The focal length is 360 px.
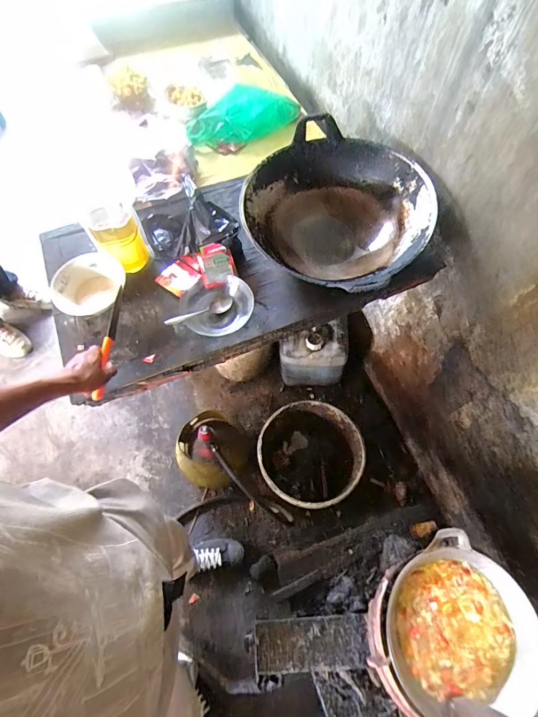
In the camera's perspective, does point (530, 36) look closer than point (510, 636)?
Yes

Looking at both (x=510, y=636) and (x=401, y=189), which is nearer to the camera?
(x=510, y=636)

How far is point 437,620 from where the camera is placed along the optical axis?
66.7 cm

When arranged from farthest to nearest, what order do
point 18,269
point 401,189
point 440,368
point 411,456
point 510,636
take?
point 18,269 → point 411,456 → point 440,368 → point 401,189 → point 510,636

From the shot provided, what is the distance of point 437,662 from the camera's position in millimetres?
645

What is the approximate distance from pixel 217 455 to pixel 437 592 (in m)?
0.681

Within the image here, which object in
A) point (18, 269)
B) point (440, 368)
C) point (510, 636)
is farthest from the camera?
point (18, 269)

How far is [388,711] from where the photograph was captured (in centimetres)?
70.8

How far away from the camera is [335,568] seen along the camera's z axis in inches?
32.08

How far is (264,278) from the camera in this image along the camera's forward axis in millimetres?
872

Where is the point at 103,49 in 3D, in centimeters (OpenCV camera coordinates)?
(-48.4, -90.6, 106.8)

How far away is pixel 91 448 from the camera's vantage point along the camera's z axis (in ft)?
4.582

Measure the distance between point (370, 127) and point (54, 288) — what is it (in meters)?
0.929

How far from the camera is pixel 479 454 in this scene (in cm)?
102.1

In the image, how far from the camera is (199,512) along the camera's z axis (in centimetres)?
132.0

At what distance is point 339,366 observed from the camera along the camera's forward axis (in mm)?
1342

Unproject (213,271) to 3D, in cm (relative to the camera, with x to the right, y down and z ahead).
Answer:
(-12.7, -20.0, 83.9)

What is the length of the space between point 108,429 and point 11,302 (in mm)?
660

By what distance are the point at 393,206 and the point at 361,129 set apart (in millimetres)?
377

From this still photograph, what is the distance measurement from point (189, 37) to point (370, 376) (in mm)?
1381

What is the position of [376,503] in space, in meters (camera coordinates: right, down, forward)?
(0.410, 0.557, 1.394)

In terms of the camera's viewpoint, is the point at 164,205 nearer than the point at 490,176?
No

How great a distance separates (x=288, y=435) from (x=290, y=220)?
0.795 meters
